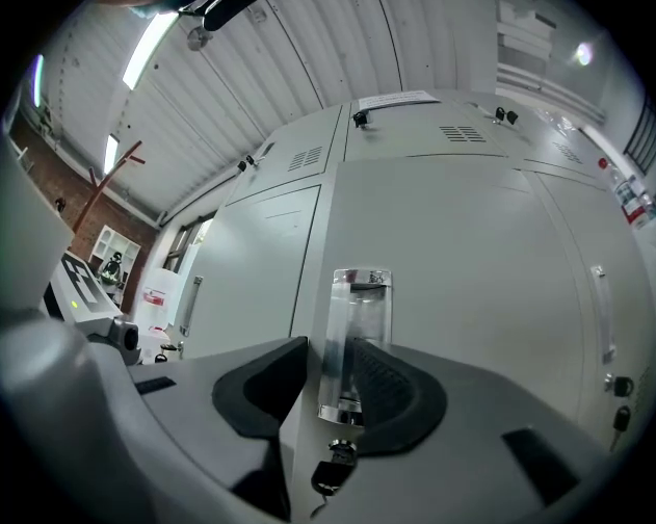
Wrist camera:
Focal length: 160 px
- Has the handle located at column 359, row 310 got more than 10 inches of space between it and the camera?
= no
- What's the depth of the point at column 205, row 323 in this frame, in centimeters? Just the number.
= 18.7
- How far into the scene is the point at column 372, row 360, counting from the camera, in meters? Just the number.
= 0.076
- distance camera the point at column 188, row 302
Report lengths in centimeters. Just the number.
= 22.8
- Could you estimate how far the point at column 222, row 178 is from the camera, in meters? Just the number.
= 1.761
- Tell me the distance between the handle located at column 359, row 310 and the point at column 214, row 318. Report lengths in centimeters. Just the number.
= 19.9
